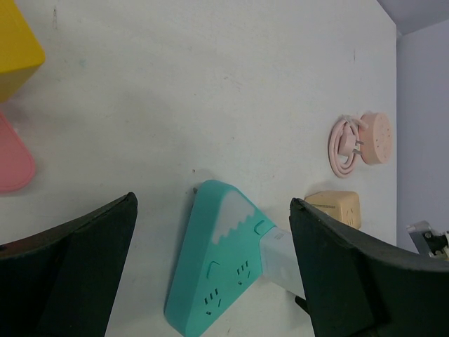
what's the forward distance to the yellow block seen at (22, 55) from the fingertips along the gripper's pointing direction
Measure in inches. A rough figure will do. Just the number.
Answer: 1
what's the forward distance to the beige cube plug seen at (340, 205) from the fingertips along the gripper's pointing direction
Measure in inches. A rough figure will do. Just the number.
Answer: 4
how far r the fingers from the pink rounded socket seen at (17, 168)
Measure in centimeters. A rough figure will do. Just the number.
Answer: 12
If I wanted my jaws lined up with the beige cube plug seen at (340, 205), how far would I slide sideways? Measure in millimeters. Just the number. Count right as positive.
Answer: +157
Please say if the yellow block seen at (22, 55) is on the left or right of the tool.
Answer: left
